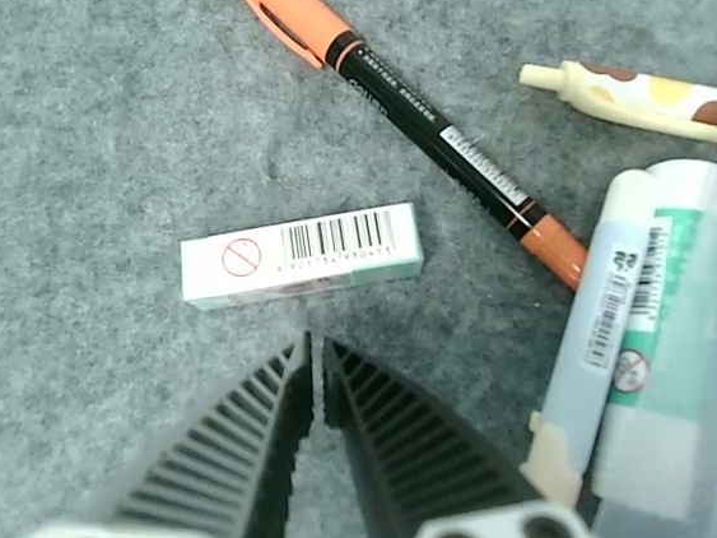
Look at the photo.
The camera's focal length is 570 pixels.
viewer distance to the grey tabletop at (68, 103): 0.17 metres
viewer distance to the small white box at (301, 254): 0.14 metres
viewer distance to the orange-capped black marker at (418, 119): 0.15 metres
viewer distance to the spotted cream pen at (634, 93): 0.15 metres
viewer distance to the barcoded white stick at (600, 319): 0.13 metres
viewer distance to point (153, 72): 0.17 metres
